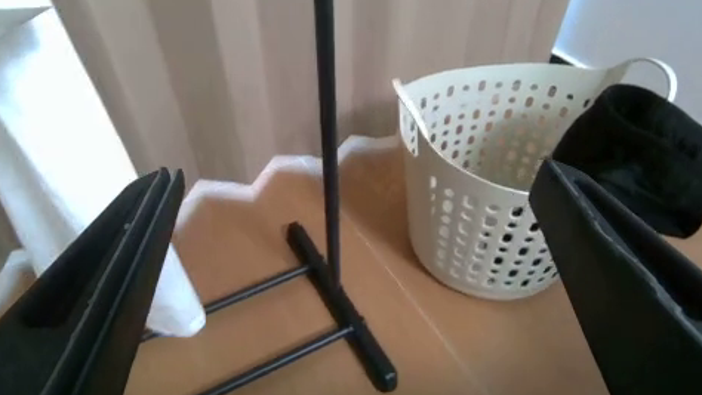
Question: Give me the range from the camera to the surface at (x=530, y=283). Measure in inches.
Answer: 36.1in

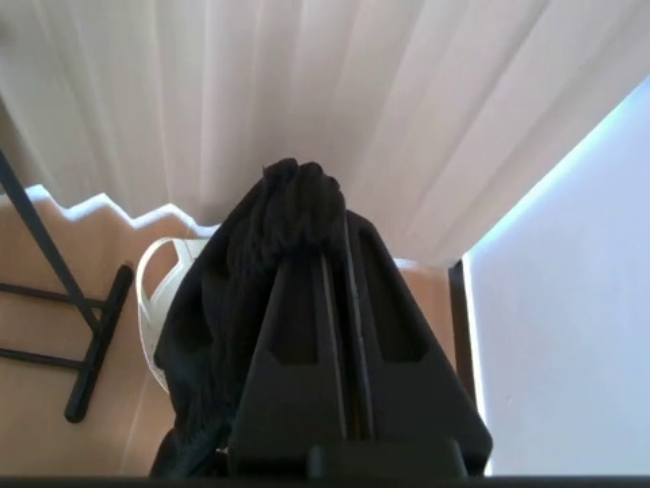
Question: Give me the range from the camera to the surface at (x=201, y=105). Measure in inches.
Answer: 36.5in

